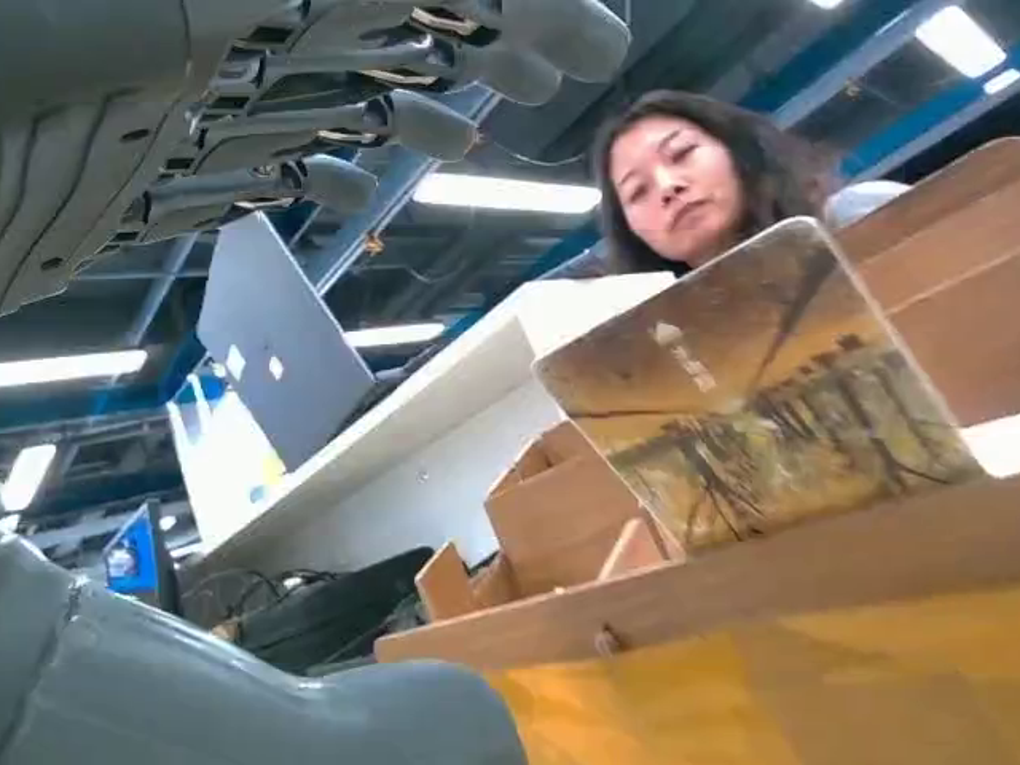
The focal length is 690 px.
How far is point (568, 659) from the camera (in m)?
0.154
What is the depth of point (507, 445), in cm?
79.9
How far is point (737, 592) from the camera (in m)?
0.126
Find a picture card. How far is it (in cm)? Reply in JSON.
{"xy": [746, 392], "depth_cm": 10.9}
